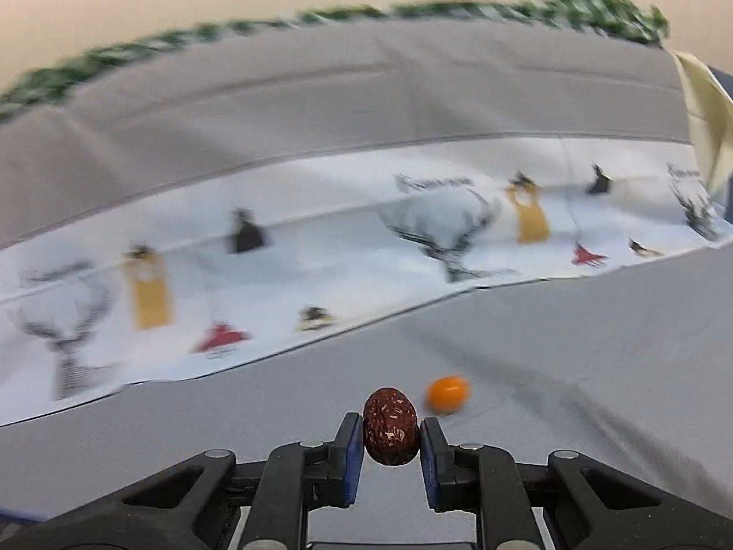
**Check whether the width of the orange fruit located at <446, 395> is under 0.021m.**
No

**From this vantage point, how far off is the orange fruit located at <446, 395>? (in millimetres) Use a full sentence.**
The range from the camera to the orange fruit located at <446, 395> is 406mm.

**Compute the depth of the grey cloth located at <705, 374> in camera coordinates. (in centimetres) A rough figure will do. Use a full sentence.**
Relative to the camera, the grey cloth located at <705, 374> sits at a depth of 39cm.

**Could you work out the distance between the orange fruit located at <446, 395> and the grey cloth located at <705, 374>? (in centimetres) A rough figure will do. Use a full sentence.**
A string stretched from the orange fruit located at <446, 395> to the grey cloth located at <705, 374> would measure 30cm.

